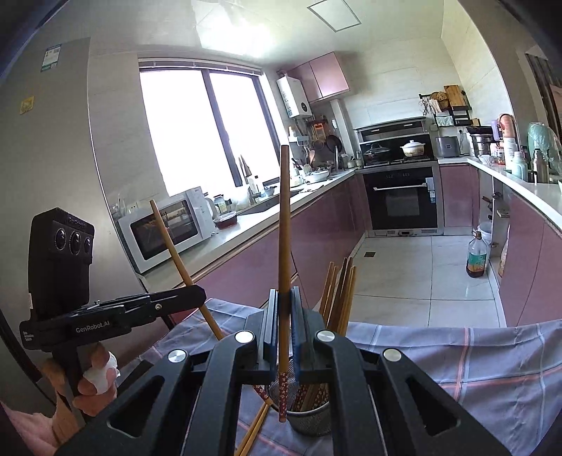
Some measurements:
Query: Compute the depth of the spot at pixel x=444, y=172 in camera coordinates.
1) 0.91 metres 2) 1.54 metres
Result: 2) 1.54 metres
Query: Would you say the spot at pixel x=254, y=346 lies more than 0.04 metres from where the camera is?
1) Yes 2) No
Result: 1) Yes
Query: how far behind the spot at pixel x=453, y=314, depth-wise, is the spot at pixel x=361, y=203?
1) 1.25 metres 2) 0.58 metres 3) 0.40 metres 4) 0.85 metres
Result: 1) 1.25 metres
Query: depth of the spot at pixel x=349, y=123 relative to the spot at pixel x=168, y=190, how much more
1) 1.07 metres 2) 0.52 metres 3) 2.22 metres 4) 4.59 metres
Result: 1) 1.07 metres
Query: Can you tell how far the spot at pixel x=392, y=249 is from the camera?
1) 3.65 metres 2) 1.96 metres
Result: 2) 1.96 metres
